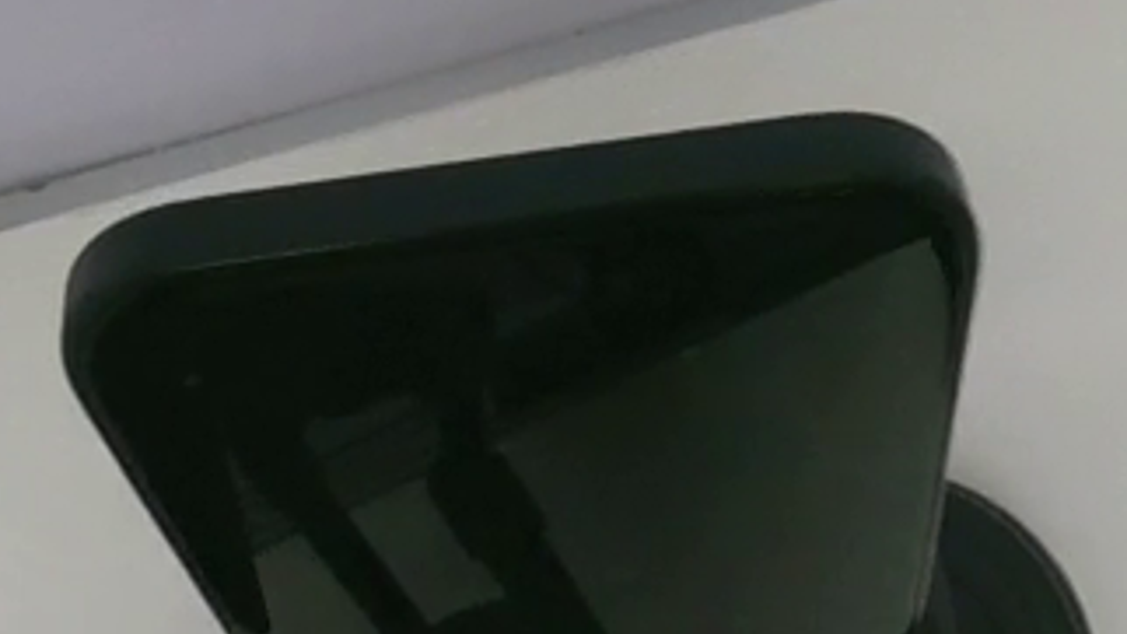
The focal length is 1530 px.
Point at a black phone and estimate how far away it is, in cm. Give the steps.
Position in the image: (565, 460)
Endpoints: (193, 580), (942, 478)
Apparent size = √((942 - 193)² + (580 - 478)²) = 756 px
Real size ≈ 7.1 cm
Distance from the camera = focal length × real size / apparent size = 1530 × 7.1 / 756 = 14.4 cm
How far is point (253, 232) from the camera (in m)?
0.11
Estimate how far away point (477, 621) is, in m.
0.15
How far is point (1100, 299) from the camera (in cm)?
37.9
